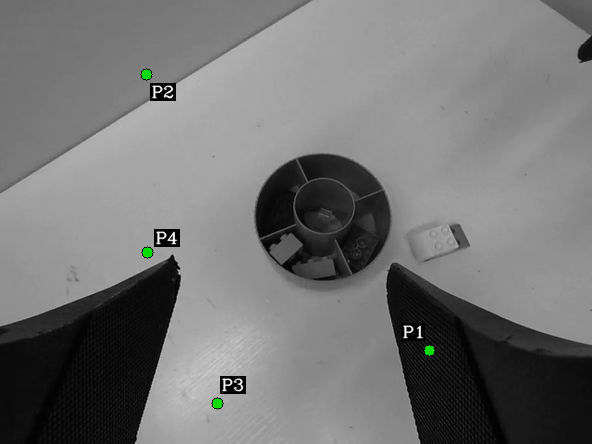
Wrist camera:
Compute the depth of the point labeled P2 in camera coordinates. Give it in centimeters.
51.6cm

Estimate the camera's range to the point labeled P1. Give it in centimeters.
10.1cm

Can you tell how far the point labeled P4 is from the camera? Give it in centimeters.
47.8cm

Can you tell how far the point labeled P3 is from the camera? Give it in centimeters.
41.8cm

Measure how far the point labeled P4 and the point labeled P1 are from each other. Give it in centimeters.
44.3cm

